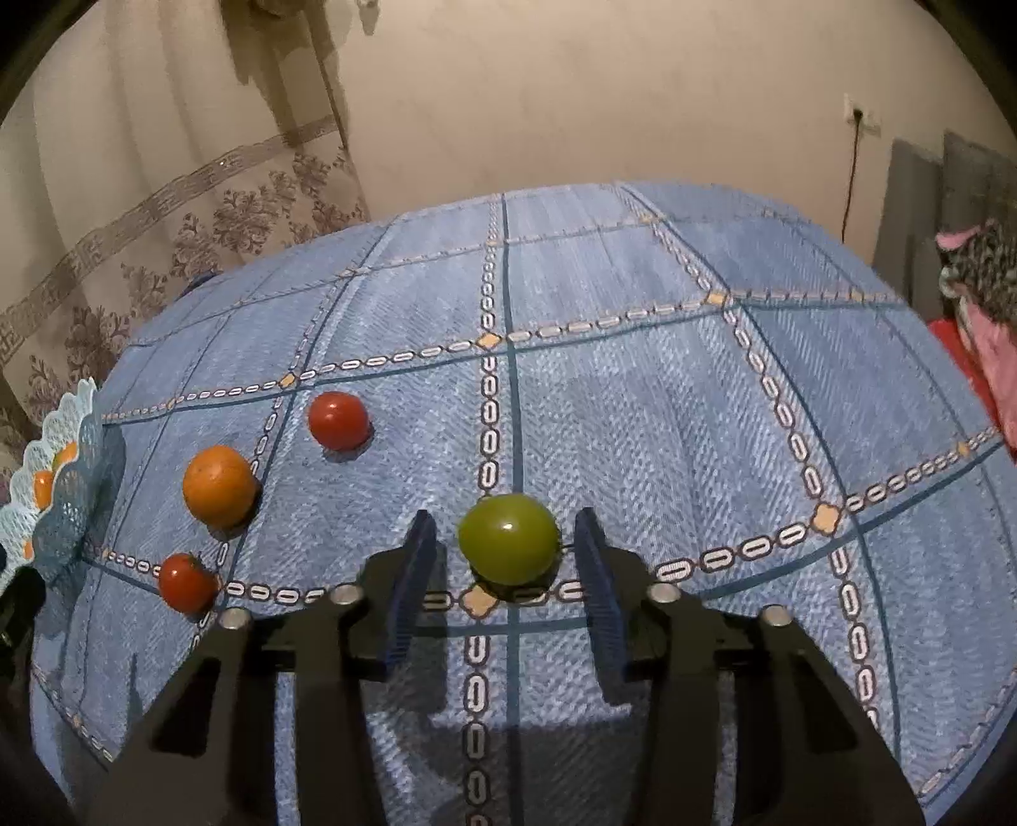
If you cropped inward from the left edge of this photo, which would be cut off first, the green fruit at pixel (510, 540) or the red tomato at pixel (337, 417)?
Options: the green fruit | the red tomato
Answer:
the red tomato
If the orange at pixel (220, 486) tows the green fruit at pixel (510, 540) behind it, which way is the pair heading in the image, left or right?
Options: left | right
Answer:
left
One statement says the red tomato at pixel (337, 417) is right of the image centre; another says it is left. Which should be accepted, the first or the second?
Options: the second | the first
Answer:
the second
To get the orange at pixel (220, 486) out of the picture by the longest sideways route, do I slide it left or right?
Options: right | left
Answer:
right
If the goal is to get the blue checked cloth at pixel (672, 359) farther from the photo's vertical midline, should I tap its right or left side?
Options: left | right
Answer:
left
